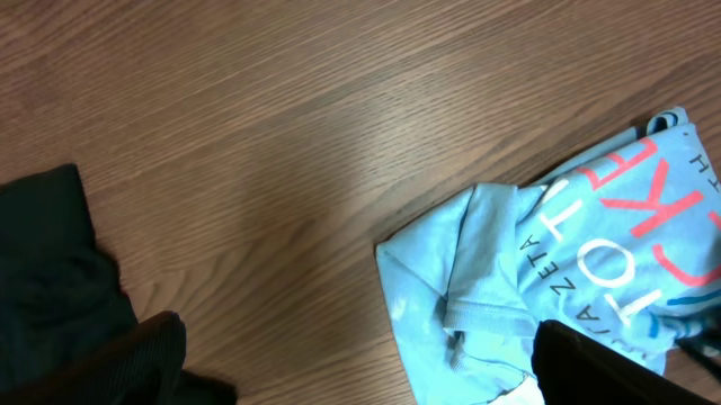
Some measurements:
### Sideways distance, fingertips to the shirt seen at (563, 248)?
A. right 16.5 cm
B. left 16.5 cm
A. right 16.5 cm

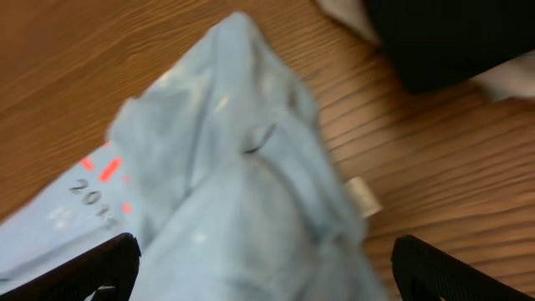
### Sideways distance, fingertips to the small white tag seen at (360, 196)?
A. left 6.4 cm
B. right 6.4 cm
B. right 6.4 cm

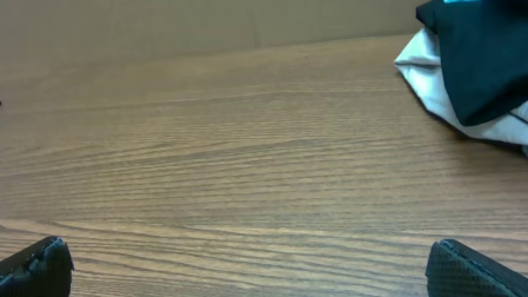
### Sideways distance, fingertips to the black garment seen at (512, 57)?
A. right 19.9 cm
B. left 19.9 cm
A. right 19.9 cm

